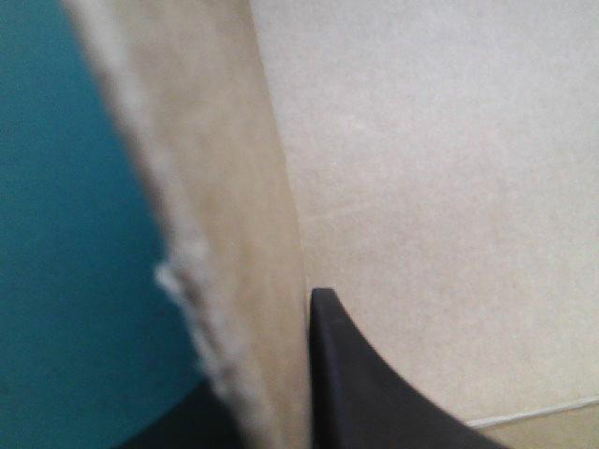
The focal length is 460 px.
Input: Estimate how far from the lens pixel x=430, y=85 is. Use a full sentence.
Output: Pixel x=430, y=85 lies at roughly 0.147 m from the camera.
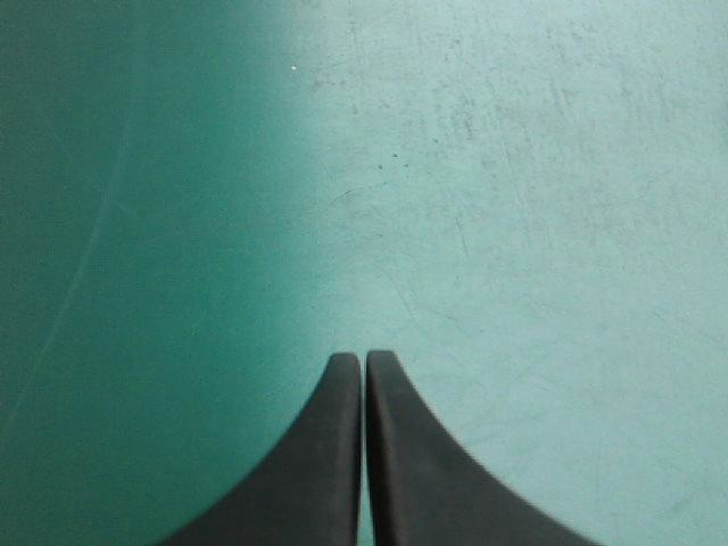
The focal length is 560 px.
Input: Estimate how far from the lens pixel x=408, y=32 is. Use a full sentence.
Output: Pixel x=408, y=32 lies at roughly 0.410 m from the camera.
